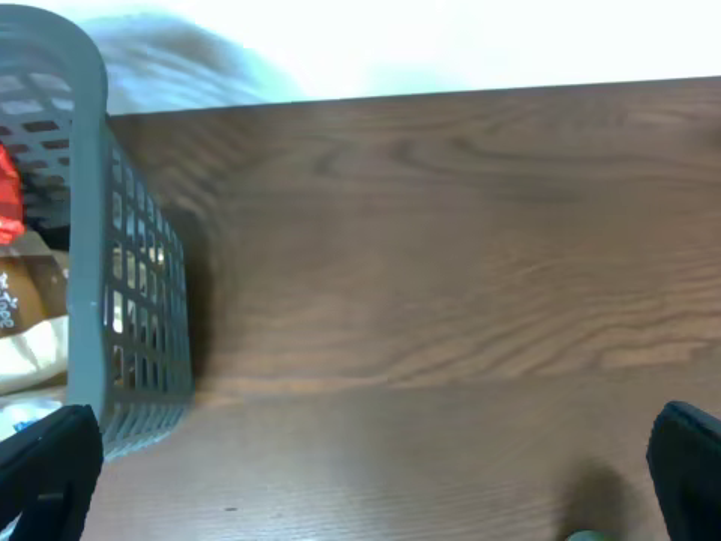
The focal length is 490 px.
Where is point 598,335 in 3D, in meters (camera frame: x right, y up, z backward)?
(0.256, -0.070, -0.510)

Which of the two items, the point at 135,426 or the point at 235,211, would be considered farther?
the point at 235,211

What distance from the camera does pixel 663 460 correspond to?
0.084m

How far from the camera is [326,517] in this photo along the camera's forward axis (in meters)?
0.469

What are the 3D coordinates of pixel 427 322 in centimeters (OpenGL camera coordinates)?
(7.3, -5.6, -52.2)

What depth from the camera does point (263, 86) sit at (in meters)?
0.584

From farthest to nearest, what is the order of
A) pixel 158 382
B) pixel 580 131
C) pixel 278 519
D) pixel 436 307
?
1. pixel 580 131
2. pixel 436 307
3. pixel 278 519
4. pixel 158 382

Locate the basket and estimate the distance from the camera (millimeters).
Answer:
(132, 301), 349 millimeters

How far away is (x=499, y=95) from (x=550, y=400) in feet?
1.220

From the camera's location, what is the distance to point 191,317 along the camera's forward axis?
532 mm

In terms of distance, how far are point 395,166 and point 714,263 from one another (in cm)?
38.0

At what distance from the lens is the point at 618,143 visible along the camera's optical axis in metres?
0.578

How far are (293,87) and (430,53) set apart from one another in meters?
0.167

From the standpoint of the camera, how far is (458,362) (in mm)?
508

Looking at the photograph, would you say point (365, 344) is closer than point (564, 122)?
Yes

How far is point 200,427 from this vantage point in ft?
1.634

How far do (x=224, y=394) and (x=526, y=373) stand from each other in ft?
1.028

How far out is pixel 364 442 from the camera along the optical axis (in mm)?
488
